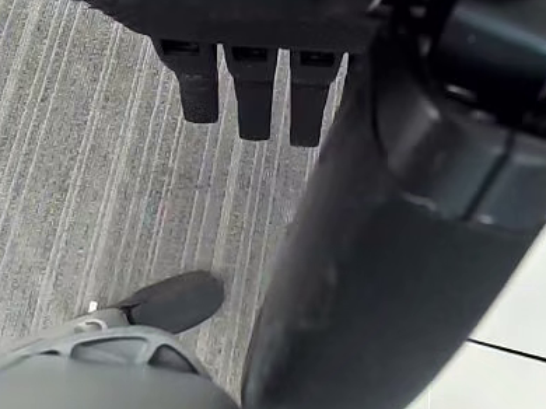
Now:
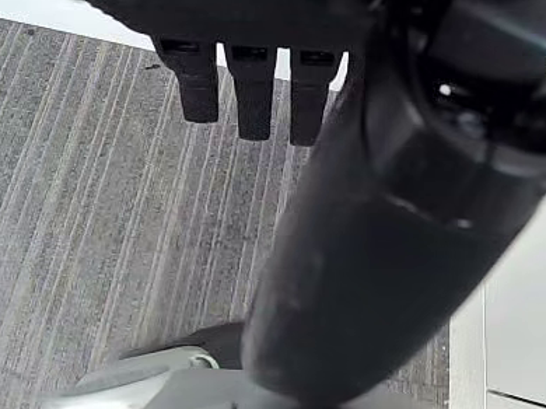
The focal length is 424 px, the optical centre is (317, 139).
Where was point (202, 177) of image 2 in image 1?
[151, 124]
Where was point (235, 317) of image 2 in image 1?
[187, 265]
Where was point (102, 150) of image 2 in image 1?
[43, 95]
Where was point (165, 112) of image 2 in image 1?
[111, 56]
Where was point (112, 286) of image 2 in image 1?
[57, 235]
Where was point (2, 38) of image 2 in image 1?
out of view
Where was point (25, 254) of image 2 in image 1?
out of view
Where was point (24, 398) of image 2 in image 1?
out of view
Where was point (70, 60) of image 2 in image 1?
out of view
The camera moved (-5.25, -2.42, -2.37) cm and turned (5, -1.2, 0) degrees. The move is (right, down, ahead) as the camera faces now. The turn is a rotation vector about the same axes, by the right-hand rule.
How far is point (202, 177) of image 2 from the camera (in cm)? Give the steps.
Same point in image 1: (151, 124)
Lens distortion: small
Without the rotation = (151, 124) rotated by (-5, 1.2, 0) degrees = (161, 161)
Shift in x = 161 - 202 = -41 px
Pixels from centre = 161 - 317 = -156 px
Depth = (focal length · move right - pixels from centre · move ahead) / shift = (424 · (-5.25) - (-156) · (-2.37)) / (-41) = (-2226 - 369.72) / (-41) = -2595.72 / (-41) = 63.3 cm
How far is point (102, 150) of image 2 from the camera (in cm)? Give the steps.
Same point in image 1: (43, 95)
Lens distortion: small
Without the rotation = (43, 95) rotated by (-5, 1.2, 0) degrees = (57, 132)
Shift in x = 57 - 102 = -45 px
Pixels from centre = 57 - 317 = -260 px
Depth = (focal length · move right - pixels from centre · move ahead) / shift = (424 · (-5.25) - (-260) · (-2.37)) / (-45) = (-2226 - 616.2) / (-45) = -2842.2 / (-45) = 63.2 cm
